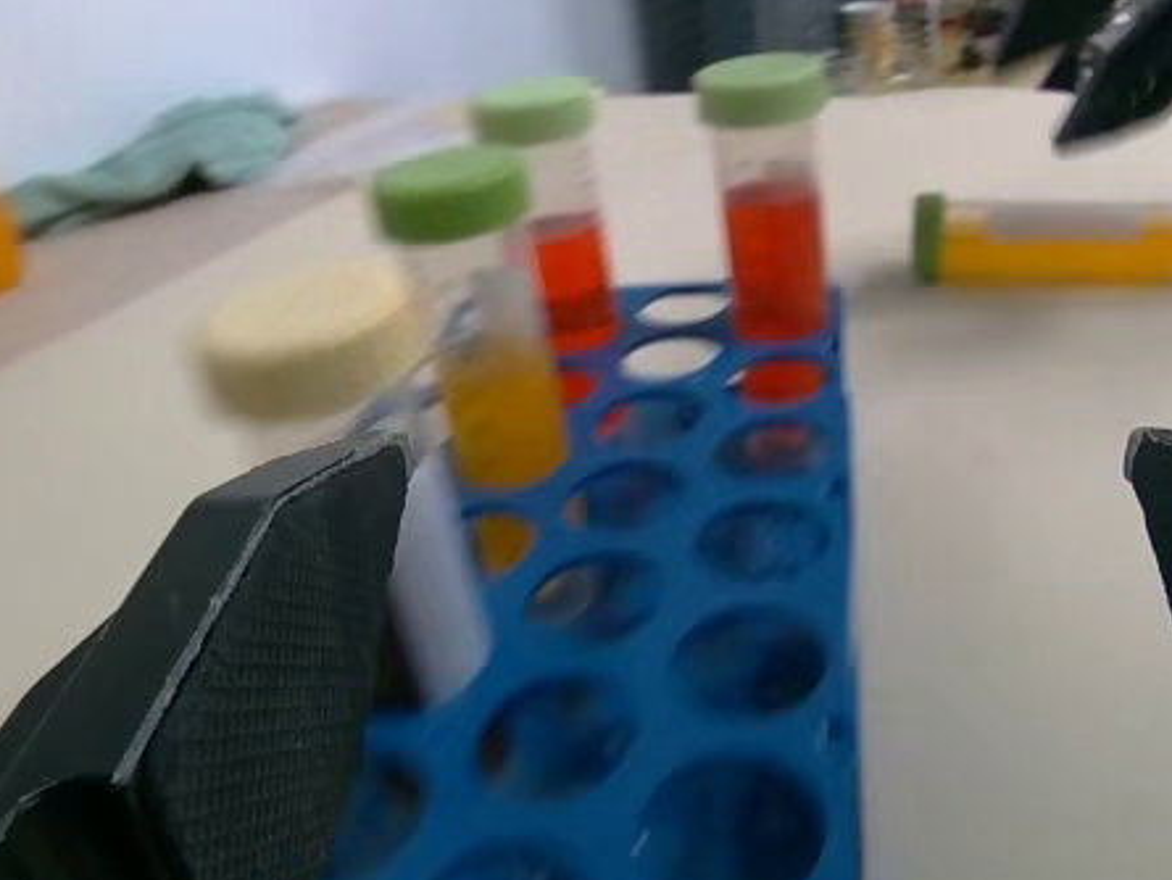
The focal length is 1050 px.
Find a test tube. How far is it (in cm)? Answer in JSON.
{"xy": [546, 114], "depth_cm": 27.8}
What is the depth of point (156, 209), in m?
0.677
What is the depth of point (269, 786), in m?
0.069
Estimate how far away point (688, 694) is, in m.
0.183
